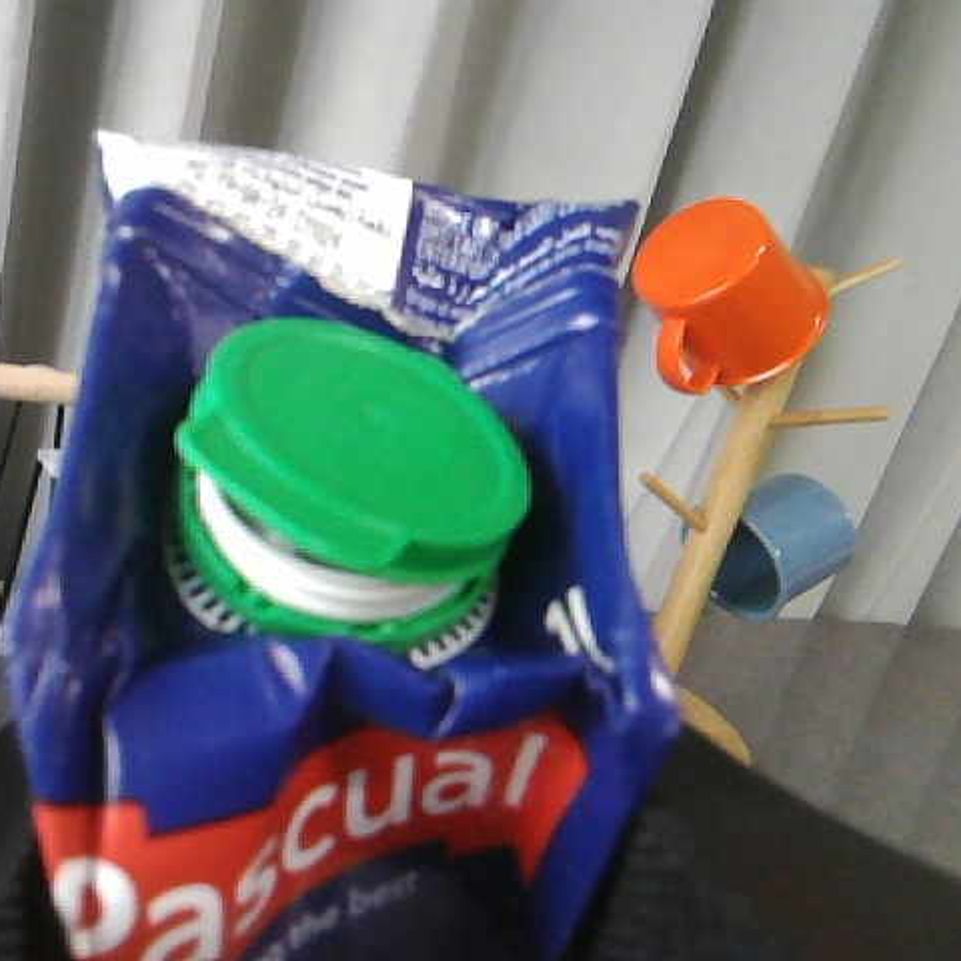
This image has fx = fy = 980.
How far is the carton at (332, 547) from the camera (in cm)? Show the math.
True size: about 4.3 cm
Edge pixels: (37, 547), (625, 547)
Size in pixels = 625 - 37 = 588 px
Depth = focal length * true size / size in pixels = 980 * 4.3 / 588 = 7.2 cm
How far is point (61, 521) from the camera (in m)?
0.07
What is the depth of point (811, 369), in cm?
68.9
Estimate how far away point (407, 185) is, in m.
0.10
